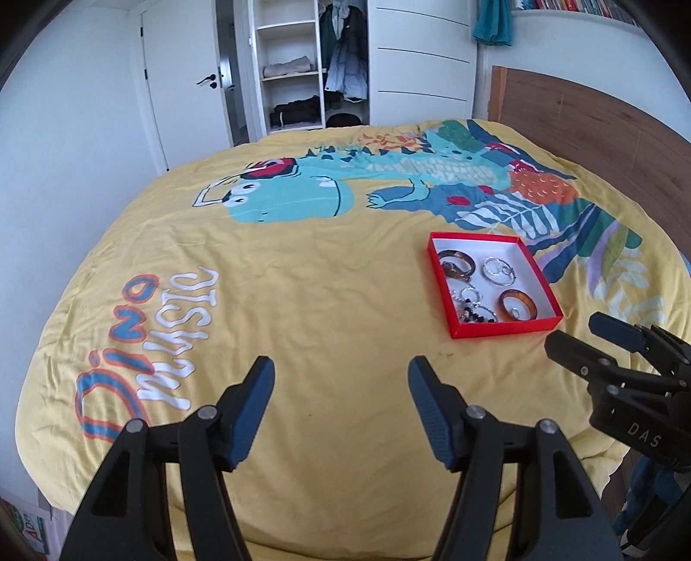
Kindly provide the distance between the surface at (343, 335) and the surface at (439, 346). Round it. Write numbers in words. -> five inches
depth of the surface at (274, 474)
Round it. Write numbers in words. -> nine inches
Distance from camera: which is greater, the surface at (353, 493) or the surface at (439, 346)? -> the surface at (439, 346)
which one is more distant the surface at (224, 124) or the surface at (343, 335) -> the surface at (224, 124)
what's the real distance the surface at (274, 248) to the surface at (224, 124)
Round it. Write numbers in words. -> sixty-three inches
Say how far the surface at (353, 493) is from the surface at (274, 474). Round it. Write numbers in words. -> three inches
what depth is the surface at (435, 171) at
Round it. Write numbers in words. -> twenty-nine inches
